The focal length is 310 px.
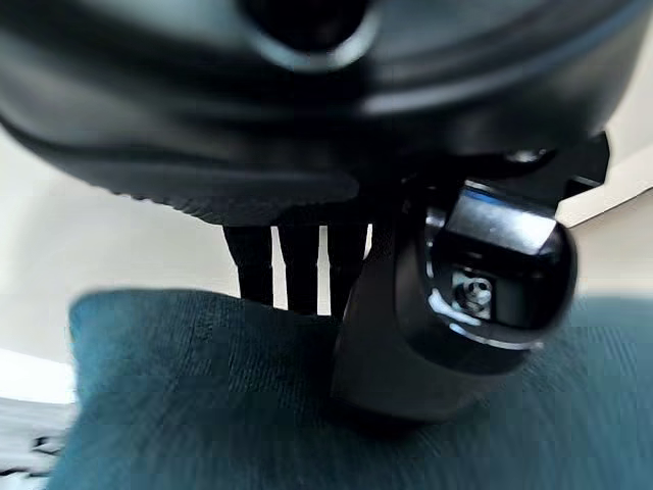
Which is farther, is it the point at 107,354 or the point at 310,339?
the point at 310,339

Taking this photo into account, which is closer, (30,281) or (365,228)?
(365,228)

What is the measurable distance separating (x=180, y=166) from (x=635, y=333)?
128 millimetres

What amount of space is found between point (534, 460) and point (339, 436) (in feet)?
0.140

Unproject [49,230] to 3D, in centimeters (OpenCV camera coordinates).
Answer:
(-22.2, -2.0, 23.5)

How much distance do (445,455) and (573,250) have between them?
48 mm

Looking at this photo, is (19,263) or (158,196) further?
(19,263)

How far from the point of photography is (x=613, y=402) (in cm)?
7.5

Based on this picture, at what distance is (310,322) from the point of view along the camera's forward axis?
0.318 feet

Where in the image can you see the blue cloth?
(204, 398)

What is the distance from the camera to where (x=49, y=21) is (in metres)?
0.040

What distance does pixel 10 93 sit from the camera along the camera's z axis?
0.047 meters

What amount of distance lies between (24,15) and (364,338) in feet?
0.240

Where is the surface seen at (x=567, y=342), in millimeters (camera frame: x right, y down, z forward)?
(59, 22, 81)

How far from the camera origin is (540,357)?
0.078 meters

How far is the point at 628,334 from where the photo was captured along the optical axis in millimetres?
91

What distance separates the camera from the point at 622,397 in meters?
0.076

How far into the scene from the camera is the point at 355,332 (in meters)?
0.067
